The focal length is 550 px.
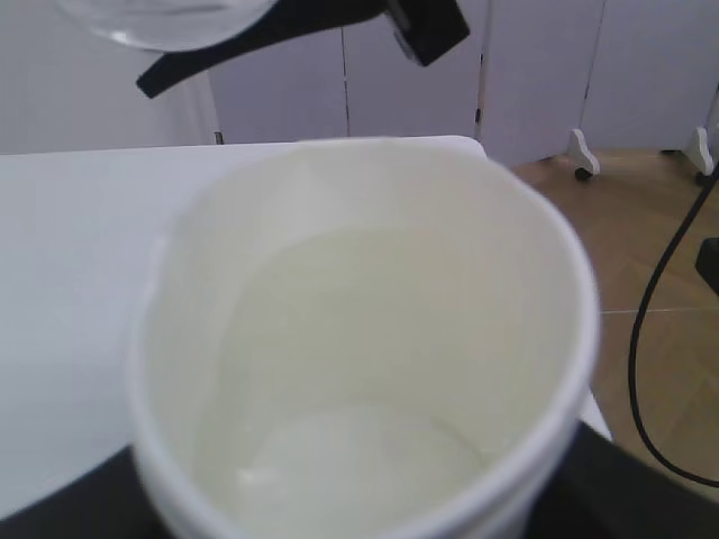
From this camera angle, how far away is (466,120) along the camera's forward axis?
5.830 ft

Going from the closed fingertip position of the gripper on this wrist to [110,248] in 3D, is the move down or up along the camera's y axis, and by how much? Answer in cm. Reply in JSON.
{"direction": "up", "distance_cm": 3.4}

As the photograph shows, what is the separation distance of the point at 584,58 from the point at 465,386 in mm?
1924

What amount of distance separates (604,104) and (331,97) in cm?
100.8

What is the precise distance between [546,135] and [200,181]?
5.574ft

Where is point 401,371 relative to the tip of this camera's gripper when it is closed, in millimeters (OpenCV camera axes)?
(9, 0, 26)

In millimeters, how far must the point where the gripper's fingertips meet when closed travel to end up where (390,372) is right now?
27

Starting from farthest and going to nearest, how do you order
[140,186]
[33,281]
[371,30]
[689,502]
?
[371,30] > [140,186] > [33,281] > [689,502]

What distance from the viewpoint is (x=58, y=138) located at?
2.767 feet

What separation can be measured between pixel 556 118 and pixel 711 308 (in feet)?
2.666

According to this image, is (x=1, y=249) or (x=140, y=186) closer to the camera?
(x=1, y=249)

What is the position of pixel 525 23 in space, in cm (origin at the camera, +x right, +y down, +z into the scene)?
(49.5, -68.4, 166.7)

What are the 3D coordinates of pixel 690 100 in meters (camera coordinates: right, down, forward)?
(1.181, -0.539, 1.992)

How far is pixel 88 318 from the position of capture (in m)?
0.358

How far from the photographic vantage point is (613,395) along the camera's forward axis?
122.8 cm

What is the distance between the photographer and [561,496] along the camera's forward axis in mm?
71

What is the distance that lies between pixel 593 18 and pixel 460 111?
49.5 cm

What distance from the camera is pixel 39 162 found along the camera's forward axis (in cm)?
54.9

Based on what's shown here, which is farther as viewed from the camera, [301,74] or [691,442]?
[301,74]

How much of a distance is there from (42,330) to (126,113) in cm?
82.4

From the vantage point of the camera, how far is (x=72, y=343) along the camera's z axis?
340mm

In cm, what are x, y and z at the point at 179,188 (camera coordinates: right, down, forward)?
(-16.1, -5.6, 49.4)

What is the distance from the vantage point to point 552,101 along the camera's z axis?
187.4cm

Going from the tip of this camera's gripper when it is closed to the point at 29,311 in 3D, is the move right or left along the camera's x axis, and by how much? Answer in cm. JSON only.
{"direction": "left", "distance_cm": 21.8}

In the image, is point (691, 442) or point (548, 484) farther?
point (691, 442)

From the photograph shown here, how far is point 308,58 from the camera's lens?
1.491 meters

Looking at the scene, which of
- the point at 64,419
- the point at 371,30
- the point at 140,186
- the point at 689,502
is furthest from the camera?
the point at 371,30
